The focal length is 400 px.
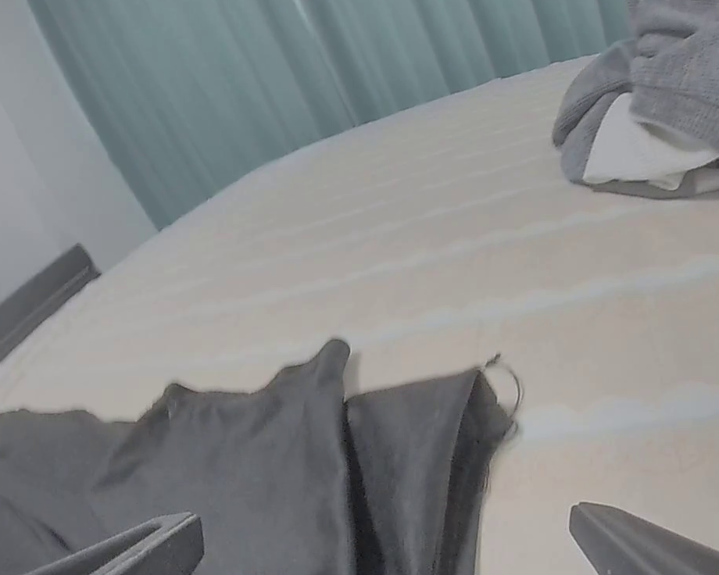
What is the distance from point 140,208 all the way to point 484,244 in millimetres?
2660

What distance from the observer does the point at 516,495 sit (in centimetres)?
12.2

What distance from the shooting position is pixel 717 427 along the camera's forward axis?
10.2cm

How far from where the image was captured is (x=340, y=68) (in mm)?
1466

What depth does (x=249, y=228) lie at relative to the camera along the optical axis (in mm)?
653

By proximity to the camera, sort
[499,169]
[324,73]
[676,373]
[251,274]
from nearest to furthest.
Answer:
[676,373], [499,169], [251,274], [324,73]

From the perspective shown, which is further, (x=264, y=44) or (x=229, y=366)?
(x=264, y=44)

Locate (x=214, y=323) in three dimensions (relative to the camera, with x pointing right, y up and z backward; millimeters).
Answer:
(-137, -33, -370)

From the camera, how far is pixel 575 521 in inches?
3.13

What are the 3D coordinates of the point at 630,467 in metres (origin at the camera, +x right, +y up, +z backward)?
(0.089, -0.059, -0.110)

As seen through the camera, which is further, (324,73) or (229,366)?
(324,73)

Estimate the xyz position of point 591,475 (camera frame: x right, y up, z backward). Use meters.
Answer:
(0.078, -0.062, -0.115)

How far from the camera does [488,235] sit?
0.280 m

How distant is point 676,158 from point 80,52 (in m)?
2.702

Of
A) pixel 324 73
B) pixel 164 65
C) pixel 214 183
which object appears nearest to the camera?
pixel 324 73

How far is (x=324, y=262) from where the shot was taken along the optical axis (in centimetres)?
37.3

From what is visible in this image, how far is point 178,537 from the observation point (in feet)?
0.258

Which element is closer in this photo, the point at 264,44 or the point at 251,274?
the point at 251,274

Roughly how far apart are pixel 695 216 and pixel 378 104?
1464 millimetres

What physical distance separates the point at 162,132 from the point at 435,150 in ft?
6.360

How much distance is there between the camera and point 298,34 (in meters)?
1.448

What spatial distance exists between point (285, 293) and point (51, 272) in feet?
7.627

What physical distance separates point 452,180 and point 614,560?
1.289 ft
